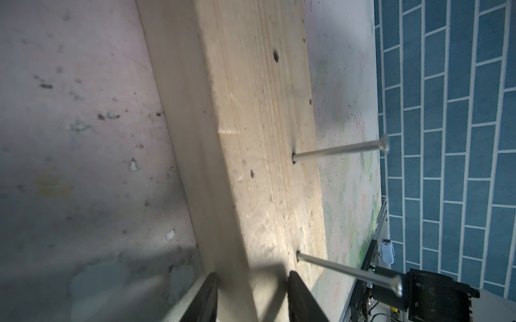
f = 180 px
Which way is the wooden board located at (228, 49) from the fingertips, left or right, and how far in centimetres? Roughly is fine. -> left 1
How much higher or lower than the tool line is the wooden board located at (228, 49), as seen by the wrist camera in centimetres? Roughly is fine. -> up 10
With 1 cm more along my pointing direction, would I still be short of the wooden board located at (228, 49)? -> yes
